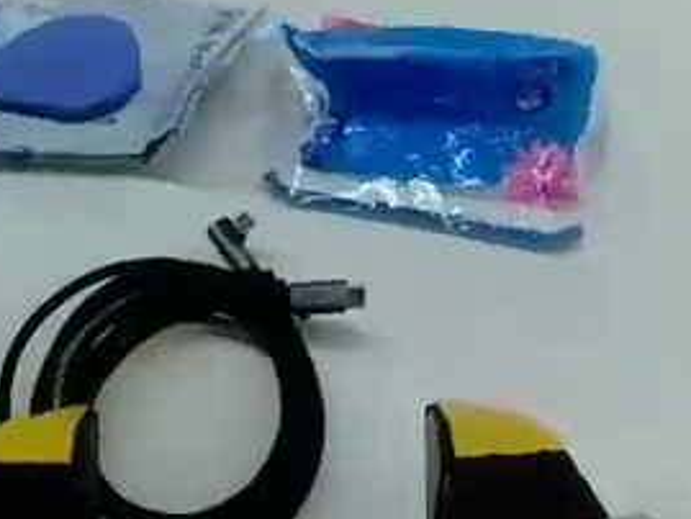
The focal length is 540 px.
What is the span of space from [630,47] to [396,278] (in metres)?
0.202

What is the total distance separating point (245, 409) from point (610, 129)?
20.1cm

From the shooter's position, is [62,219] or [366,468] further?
[62,219]

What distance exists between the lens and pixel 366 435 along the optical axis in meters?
0.169

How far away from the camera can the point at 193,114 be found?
0.243m

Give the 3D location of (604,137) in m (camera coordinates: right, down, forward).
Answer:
(0.123, -0.052, 0.230)

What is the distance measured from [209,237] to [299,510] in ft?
0.335

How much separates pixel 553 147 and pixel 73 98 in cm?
22.8

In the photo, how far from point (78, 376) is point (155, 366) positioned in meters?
0.028

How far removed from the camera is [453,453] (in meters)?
0.095

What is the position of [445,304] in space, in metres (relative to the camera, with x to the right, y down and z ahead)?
(0.036, 0.016, 0.192)

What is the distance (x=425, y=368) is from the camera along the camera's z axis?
180 mm

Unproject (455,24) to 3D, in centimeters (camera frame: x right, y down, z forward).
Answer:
(6.4, -12.5, 27.3)

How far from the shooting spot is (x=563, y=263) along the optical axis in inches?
7.79

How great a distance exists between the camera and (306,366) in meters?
0.173

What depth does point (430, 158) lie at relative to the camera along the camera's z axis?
0.707ft

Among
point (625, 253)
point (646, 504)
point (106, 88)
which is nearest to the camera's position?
point (646, 504)

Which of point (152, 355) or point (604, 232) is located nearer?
point (152, 355)

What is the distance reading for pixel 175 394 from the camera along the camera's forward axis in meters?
0.176

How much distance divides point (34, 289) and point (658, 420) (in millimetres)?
245

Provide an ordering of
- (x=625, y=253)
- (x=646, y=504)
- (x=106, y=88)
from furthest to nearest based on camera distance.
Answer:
(x=106, y=88), (x=625, y=253), (x=646, y=504)

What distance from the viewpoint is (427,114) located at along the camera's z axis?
21.7 cm

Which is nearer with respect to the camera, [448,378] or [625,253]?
[448,378]
